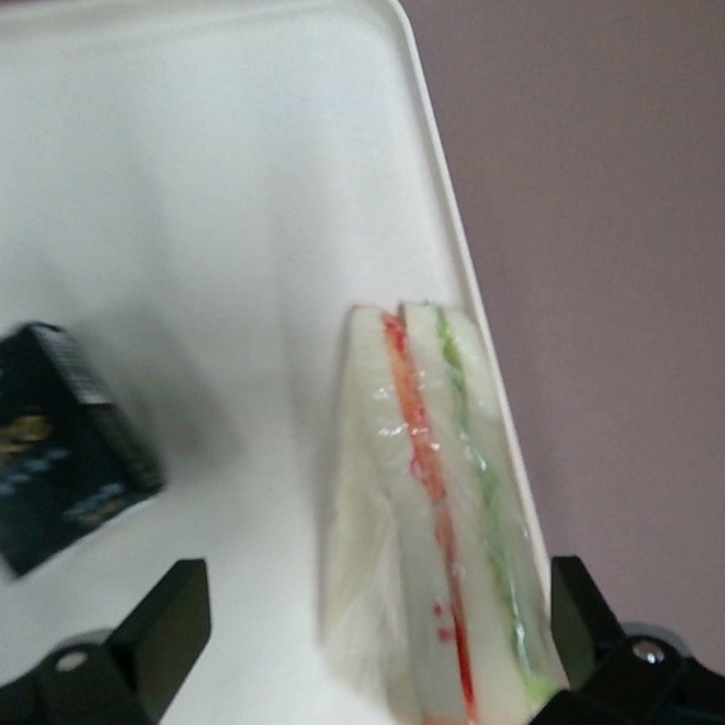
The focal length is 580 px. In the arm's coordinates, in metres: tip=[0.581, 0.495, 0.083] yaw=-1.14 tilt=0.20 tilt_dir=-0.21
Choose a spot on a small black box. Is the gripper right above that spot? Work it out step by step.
Small black box: at (43, 447)
Where the gripper would land: (375, 500)
Error right in the image ≈ -0.116 m
Error up in the image ≈ 0.028 m
Image right, in the arm's axes = (cos(yaw), sin(yaw)) = (cos(-1.14), sin(-1.14)) = (0.418, -0.909)
Image up, in the arm's axes = (-sin(yaw), cos(yaw)) = (0.909, 0.418)
Move = error right × image right + error up × image up = -0.116 × (0.418, -0.909) + 0.028 × (0.909, 0.418) = (-0.023, 0.117) m
Target = tip + move = (0.581, 0.495) + (-0.023, 0.117) = (0.558, 0.612) m
Length of the move = √((-0.023)² + 0.117²) = 0.119 m
Lined up (within 0.02 m)? 0.119 ≥ 0.02, so no
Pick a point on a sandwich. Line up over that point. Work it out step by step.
Sandwich: at (440, 499)
Where the gripper would land: (375, 500)
Error right in the image ≈ 0.027 m
Error up in the image ≈ -0.001 m
Image right, in the arm's axes = (cos(yaw), sin(yaw)) = (cos(-1.14), sin(-1.14)) = (0.418, -0.909)
Image up, in the arm's axes = (-sin(yaw), cos(yaw)) = (0.909, 0.418)
Move = error right × image right + error up × image up = 0.027 × (0.418, -0.909) + (-0.001) × (0.909, 0.418) = (0.010, -0.025) m
Target = tip + move = (0.581, 0.495) + (0.010, -0.025) = (0.591, 0.470) m
Length of the move = √(0.010² + (-0.025)²) = 0.027 m
Already lined up (within 0.02 m)? 0.027 ≥ 0.02, so no
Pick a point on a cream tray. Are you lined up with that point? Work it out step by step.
Cream tray: at (204, 182)
Where the gripper would land: (375, 500)
Error right in the image ≈ -0.068 m
Error up in the image ≈ 0.134 m
Image right, in the arm's axes = (cos(yaw), sin(yaw)) = (cos(-1.14), sin(-1.14)) = (0.418, -0.909)
Image up, in the arm's axes = (-sin(yaw), cos(yaw)) = (0.909, 0.418)
Move = error right × image right + error up × image up = -0.068 × (0.418, -0.909) + 0.134 × (0.909, 0.418) = (0.093, 0.118) m
Target = tip + move = (0.581, 0.495) + (0.093, 0.118) = (0.674, 0.613) m
Length of the move = √(0.093² + 0.118²) = 0.150 m
Lined up (within 0.02 m)? 0.150 ≥ 0.02, so no
